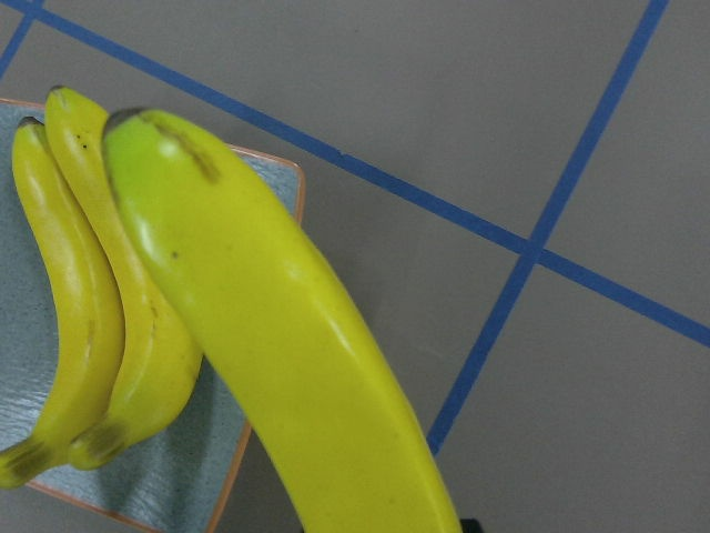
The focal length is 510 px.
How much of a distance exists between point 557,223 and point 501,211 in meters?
0.03

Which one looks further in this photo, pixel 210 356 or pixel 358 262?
pixel 358 262

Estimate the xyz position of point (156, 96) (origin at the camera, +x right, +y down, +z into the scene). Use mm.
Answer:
(-141, -123, 367)

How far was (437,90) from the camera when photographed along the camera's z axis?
33.4 cm

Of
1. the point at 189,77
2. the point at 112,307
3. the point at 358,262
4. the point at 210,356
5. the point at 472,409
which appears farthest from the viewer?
the point at 189,77

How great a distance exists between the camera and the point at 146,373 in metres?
0.26

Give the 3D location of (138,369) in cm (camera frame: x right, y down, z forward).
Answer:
(-11.0, 5.1, 26.2)

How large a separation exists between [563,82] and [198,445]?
0.997 ft

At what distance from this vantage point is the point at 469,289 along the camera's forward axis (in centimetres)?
31.7

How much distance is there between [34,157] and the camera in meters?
0.29

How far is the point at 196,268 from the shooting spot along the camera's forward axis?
11.8 cm

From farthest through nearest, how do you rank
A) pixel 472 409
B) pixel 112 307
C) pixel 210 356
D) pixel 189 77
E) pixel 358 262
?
pixel 189 77, pixel 358 262, pixel 472 409, pixel 112 307, pixel 210 356

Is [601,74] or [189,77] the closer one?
[601,74]

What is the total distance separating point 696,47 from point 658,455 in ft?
0.80

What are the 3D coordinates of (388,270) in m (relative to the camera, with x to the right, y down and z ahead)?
(0.022, 0.001, 0.327)

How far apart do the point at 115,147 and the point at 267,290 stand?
0.05 m

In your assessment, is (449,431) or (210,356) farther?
(449,431)

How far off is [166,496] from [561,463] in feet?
0.73

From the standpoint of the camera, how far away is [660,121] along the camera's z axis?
1.012 ft

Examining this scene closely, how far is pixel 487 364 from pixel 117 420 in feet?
0.67

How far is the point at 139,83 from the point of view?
0.37 meters

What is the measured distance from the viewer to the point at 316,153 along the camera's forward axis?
0.34m

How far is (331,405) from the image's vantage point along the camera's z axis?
11.8 cm
